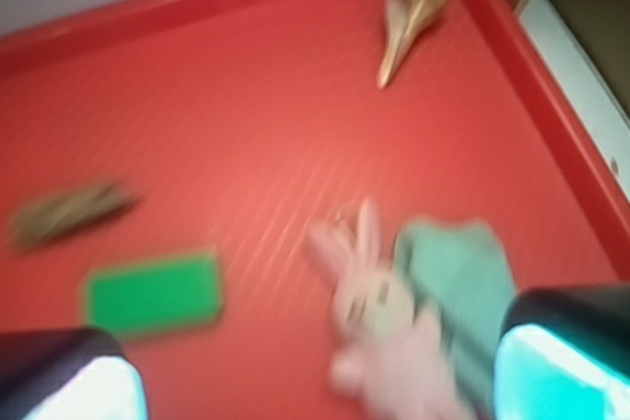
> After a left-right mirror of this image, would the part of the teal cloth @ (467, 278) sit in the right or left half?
left
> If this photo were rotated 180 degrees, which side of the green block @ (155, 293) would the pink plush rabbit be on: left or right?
left
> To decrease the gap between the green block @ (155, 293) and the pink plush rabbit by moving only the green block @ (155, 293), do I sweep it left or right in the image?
right
